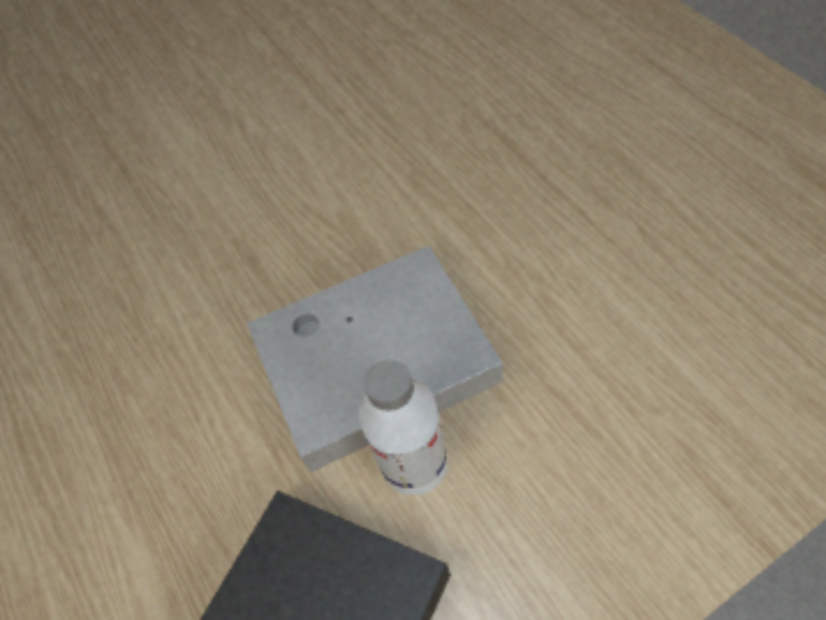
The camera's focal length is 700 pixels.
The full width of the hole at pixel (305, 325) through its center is 2.3 cm.
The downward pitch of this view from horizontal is 54°.
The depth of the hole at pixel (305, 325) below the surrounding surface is 1.2 cm.
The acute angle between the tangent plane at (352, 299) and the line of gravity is 90°.
